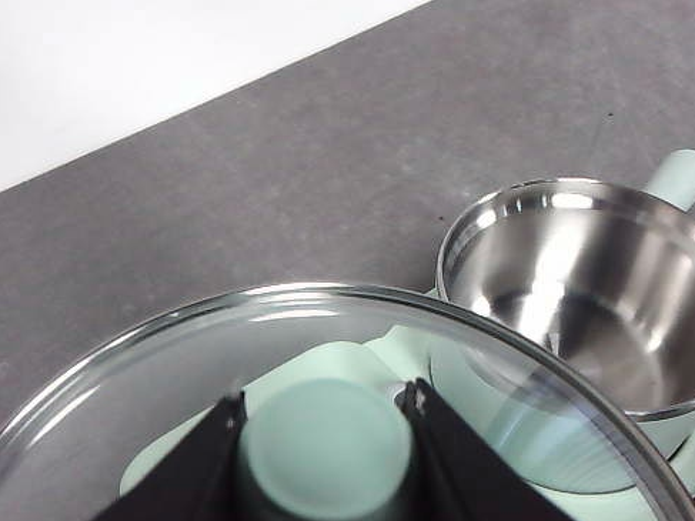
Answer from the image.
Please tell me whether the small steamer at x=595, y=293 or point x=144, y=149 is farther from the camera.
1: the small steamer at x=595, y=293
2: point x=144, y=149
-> 2
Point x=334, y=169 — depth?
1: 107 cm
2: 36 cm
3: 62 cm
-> 3
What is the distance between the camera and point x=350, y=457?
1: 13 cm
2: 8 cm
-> 2
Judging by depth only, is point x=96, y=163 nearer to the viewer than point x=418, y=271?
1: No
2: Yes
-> 1
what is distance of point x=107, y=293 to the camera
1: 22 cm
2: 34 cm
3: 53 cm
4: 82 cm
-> 3
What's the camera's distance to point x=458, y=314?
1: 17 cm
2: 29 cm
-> 1
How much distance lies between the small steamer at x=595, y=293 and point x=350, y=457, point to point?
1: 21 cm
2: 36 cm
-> 2
